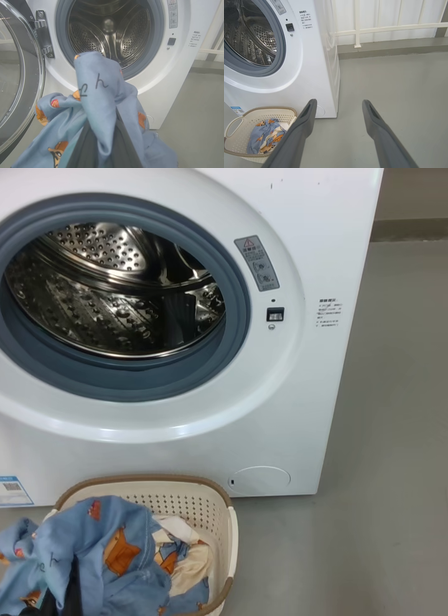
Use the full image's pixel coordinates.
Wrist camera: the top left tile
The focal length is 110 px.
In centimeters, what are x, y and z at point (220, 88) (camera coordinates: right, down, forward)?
(96.7, 4.1, 104.0)

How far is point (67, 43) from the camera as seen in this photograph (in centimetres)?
36.1

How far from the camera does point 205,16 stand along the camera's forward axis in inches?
12.42

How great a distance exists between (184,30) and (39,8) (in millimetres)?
415

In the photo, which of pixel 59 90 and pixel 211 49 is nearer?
pixel 59 90

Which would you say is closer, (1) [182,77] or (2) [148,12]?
(2) [148,12]

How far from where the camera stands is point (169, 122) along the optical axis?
671 mm

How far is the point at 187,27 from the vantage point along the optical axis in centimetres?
33.6

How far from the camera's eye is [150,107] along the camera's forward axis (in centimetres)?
50.6

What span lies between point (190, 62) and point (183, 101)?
0.548 metres

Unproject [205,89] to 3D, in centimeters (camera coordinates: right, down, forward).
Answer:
(79.7, 4.6, 100.6)

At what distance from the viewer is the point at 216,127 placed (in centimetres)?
66.6

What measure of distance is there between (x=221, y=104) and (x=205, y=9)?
2.732 feet

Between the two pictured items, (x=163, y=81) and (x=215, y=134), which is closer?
(x=163, y=81)

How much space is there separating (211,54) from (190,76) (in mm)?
500

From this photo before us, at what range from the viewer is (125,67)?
43.8cm

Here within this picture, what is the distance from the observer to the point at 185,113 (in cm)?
73.8

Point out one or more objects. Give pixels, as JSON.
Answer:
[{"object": "light blue garment", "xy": [98, 79]}]
